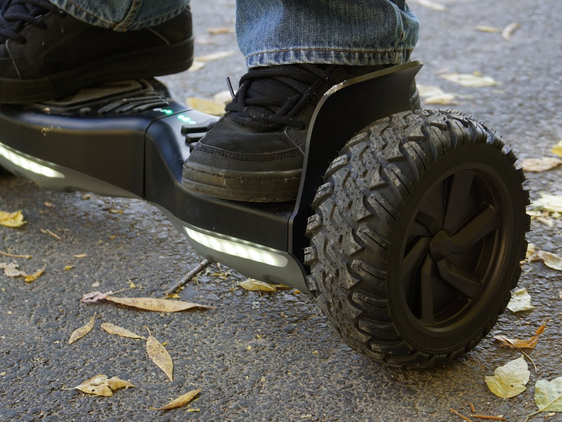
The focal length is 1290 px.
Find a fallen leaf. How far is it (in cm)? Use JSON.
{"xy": [147, 303], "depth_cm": 125.8}
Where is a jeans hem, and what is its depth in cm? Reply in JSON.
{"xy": [327, 56], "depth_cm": 113.6}
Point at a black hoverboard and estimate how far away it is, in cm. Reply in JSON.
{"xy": [349, 218], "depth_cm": 105.7}
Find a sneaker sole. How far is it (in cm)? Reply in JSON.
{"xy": [65, 78], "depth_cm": 135.4}
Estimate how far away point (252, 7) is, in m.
1.195
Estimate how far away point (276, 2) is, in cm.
116.2
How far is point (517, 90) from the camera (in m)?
1.738
